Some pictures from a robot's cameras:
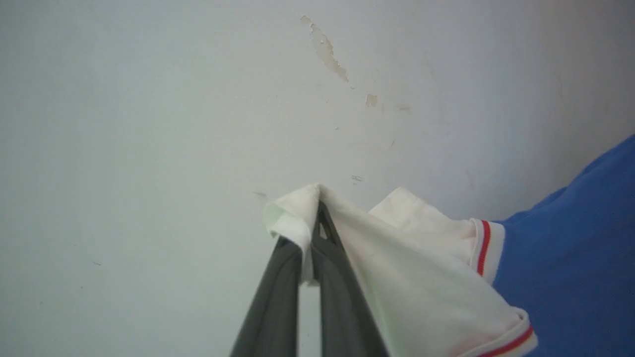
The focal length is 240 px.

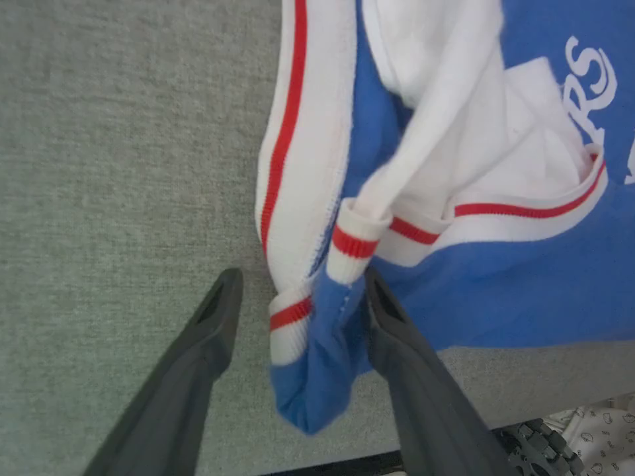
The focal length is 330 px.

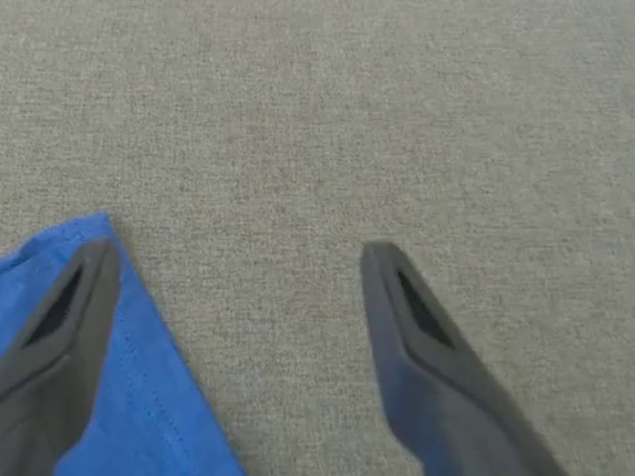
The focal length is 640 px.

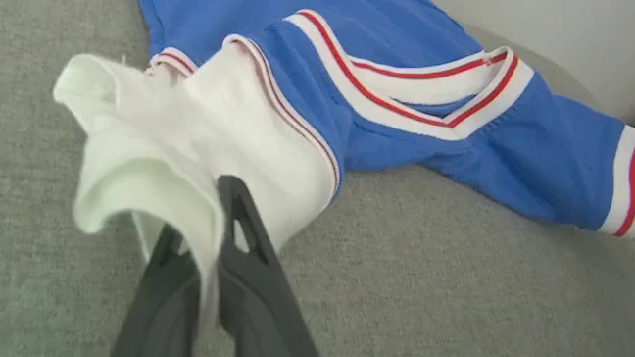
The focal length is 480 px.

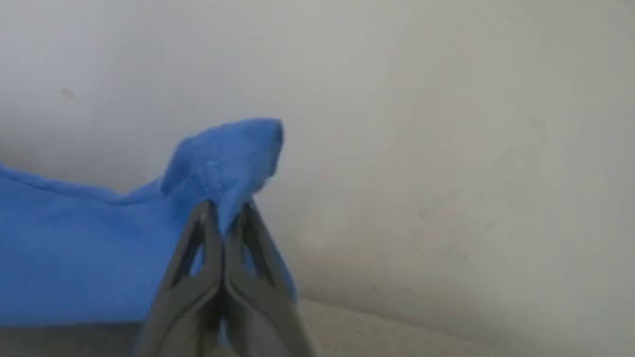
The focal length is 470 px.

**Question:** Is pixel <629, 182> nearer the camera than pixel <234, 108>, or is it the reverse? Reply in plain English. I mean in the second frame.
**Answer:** Comparing pixel <629, 182> and pixel <234, 108>, the smaller distance from the camera belongs to pixel <234, 108>.

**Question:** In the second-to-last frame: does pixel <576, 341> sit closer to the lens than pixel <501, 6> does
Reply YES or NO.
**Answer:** YES

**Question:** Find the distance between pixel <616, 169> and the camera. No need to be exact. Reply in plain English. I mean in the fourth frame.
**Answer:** The scene depth at pixel <616, 169> is 0.33 metres.

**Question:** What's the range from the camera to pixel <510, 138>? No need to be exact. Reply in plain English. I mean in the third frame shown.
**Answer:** The distance from the camera to pixel <510, 138> is 0.31 metres.

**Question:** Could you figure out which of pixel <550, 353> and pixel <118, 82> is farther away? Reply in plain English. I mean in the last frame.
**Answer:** Given pixel <550, 353> and pixel <118, 82>, the farther one from the lens is pixel <550, 353>.

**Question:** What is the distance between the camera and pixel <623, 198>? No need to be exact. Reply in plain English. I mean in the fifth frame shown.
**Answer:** The range from the camera to pixel <623, 198> is 0.34 metres.

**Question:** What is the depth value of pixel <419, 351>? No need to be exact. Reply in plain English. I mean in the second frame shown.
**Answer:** The camera's distance to pixel <419, 351> comes out to 0.07 metres.

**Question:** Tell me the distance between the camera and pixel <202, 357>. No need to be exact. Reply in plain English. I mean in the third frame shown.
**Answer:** Pixel <202, 357> is at a depth of 0.23 metres.

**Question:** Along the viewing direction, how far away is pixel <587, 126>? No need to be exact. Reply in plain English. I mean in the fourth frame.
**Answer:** Relative to the camera, pixel <587, 126> sits at a depth of 0.33 metres.

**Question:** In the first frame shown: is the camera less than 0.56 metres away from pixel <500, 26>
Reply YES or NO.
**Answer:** YES

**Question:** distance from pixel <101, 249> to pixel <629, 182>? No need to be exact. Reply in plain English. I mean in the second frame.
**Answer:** The distance from pixel <101, 249> to pixel <629, 182> is 0.25 metres.

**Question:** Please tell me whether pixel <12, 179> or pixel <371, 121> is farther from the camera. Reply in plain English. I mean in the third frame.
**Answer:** Between pixel <12, 179> and pixel <371, 121>, the greater distance from the camera belongs to pixel <371, 121>.

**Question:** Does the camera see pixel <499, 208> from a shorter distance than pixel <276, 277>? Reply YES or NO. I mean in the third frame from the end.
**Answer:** NO

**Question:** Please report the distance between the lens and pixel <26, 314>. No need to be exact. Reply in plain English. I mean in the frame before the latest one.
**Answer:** From where the picture was taken, pixel <26, 314> is about 0.15 metres away.

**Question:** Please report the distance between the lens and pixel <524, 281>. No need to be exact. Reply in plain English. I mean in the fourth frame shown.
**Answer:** Pixel <524, 281> lies at roughly 0.31 metres from the camera.

